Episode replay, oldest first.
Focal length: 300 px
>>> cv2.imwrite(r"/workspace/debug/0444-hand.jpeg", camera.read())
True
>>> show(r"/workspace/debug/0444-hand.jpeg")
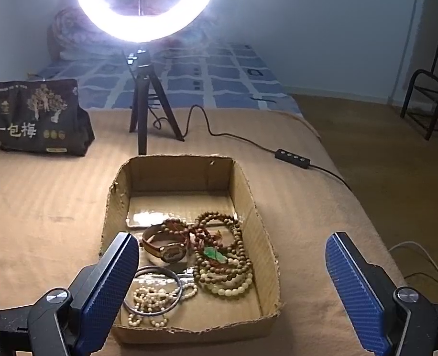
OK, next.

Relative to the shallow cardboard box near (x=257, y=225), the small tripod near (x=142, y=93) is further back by 0.15 m.
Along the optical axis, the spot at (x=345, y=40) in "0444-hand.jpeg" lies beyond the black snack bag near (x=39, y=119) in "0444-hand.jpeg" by 1.15 m.
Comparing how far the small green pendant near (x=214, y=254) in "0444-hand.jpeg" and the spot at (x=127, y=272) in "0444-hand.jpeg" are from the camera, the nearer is the spot at (x=127, y=272) in "0444-hand.jpeg".
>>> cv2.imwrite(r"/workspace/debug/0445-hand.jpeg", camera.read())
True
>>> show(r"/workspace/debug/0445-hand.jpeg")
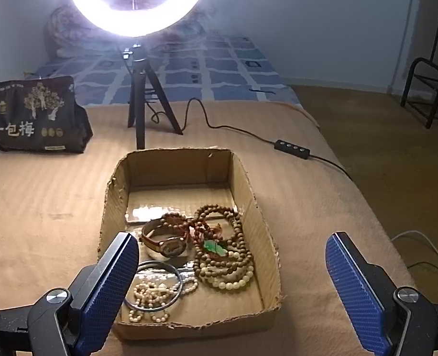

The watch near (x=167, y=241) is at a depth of 0.33 m.
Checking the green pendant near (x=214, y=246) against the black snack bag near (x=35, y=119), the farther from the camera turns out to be the black snack bag.
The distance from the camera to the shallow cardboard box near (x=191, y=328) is 0.22 m.
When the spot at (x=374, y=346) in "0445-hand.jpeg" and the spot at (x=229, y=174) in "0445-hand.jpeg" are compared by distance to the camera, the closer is the spot at (x=374, y=346) in "0445-hand.jpeg".
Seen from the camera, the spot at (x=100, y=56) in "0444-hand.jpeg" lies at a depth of 1.14 m.
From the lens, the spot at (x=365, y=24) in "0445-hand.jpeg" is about 1.58 m away.
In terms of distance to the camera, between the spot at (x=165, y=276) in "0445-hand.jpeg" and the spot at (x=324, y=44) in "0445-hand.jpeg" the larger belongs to the spot at (x=324, y=44) in "0445-hand.jpeg".
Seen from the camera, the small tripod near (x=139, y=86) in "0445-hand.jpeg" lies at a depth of 0.49 m.
